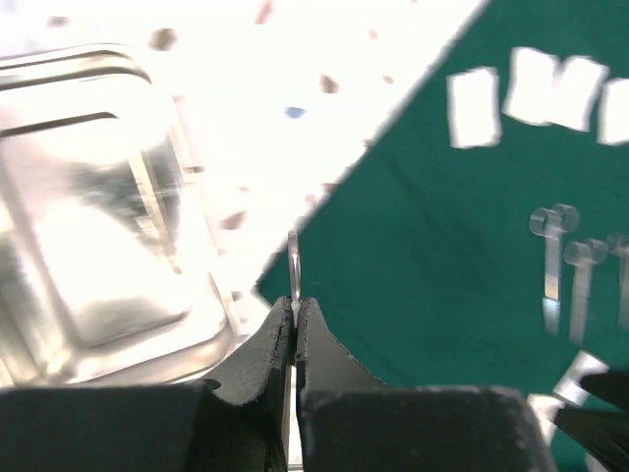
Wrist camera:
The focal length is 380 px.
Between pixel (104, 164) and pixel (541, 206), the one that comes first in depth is pixel (104, 164).
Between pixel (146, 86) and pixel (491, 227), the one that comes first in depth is pixel (146, 86).
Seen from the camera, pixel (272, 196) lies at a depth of 328 millimetres.
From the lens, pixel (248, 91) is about 305 millimetres away.
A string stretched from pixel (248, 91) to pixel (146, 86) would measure 75 millimetres.
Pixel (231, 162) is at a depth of 312 millimetres.
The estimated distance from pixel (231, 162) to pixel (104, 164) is 93 millimetres.
